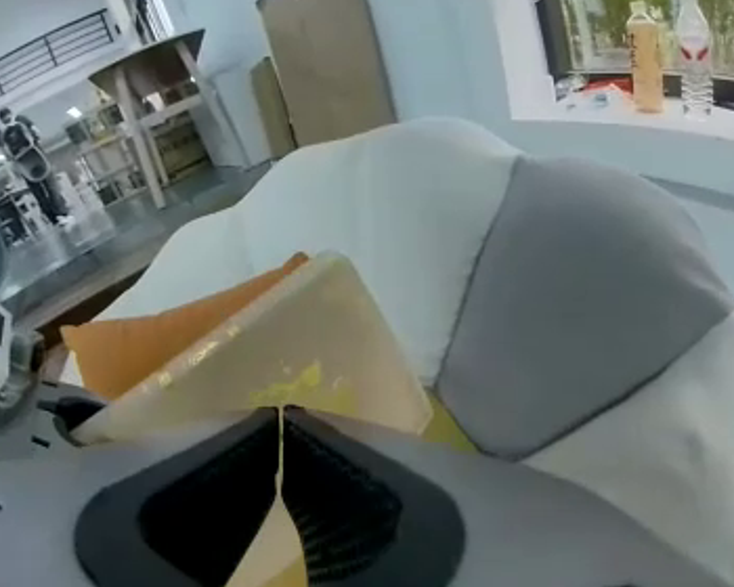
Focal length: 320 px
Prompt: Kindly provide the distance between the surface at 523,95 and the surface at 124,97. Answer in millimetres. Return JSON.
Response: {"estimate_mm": 1528}

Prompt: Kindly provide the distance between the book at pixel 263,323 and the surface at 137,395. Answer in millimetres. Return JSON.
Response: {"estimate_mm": 81}

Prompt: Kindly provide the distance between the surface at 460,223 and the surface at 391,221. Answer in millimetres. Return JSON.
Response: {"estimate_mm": 92}

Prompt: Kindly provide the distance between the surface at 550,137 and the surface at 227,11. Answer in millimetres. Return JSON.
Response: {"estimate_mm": 1570}

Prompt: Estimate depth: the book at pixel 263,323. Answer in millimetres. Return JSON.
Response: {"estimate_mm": 178}

